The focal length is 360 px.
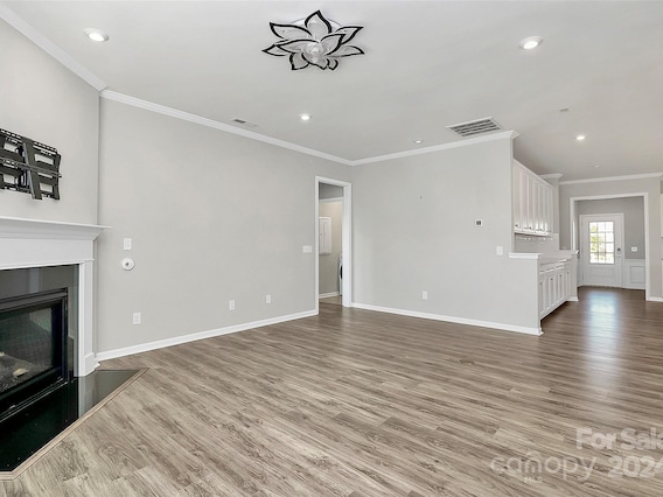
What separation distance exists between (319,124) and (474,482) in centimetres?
413

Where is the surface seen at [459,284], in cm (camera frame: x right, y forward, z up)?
(197, 565, -55)

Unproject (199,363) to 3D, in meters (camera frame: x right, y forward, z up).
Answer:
(-1.35, 3.63, -1.17)

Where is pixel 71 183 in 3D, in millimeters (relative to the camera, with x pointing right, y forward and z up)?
(-2324, 3177, 578)

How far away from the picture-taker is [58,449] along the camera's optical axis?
2.09m

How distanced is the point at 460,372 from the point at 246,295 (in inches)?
117

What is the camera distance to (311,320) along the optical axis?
5751 millimetres

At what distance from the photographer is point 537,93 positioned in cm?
380

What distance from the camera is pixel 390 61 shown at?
3.13 metres

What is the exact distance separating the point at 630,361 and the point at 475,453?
9.09ft

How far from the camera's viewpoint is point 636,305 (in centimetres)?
725

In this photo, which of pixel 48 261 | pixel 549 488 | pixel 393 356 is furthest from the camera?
pixel 393 356

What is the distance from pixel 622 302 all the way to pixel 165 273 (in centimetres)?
862

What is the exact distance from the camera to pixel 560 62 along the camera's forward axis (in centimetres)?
317

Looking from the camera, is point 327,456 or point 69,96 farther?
point 69,96

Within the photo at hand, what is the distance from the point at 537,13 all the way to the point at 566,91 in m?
1.59

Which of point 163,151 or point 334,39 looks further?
point 163,151

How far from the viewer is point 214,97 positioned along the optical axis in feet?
12.7

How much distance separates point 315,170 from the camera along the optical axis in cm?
617

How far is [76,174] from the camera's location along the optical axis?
3.23 m

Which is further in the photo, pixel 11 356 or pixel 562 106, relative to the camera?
pixel 562 106

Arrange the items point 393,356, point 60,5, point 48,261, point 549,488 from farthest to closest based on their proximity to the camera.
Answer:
point 393,356 > point 48,261 > point 60,5 > point 549,488

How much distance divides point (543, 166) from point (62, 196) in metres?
7.82
